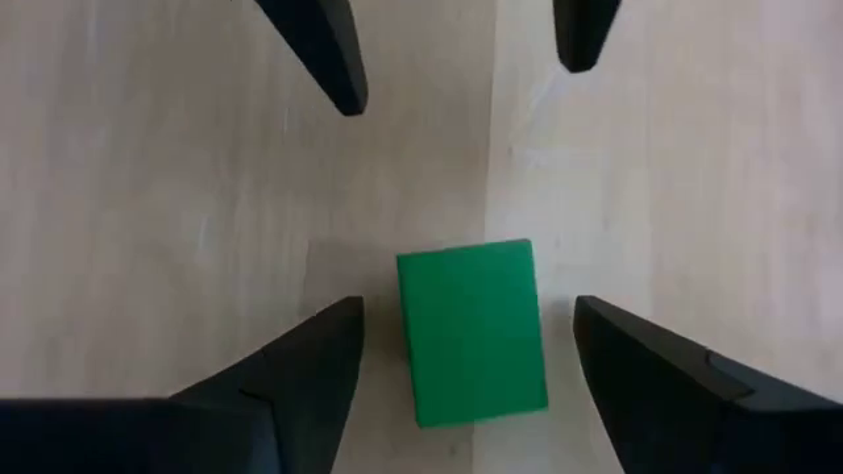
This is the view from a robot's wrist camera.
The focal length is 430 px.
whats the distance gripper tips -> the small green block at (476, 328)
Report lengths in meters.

0.019 m

